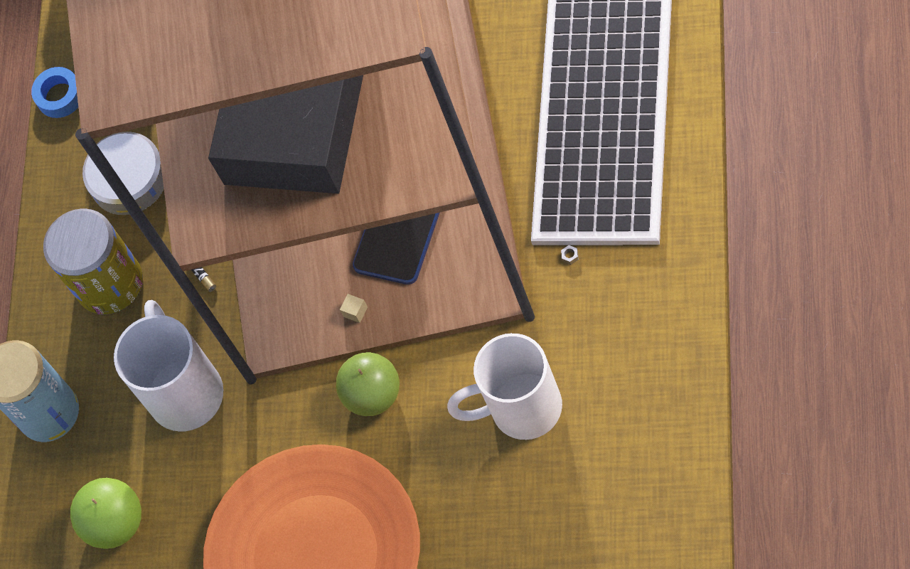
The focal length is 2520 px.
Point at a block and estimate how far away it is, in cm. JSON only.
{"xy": [353, 308], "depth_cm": 253.8}
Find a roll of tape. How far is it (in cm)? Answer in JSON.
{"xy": [49, 82], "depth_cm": 273.5}
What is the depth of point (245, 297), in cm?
258.6
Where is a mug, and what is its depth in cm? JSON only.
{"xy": [161, 362], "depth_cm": 256.7}
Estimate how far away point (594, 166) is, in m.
2.57
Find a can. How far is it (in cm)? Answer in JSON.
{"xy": [35, 393], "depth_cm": 247.4}
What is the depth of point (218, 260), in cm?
230.8
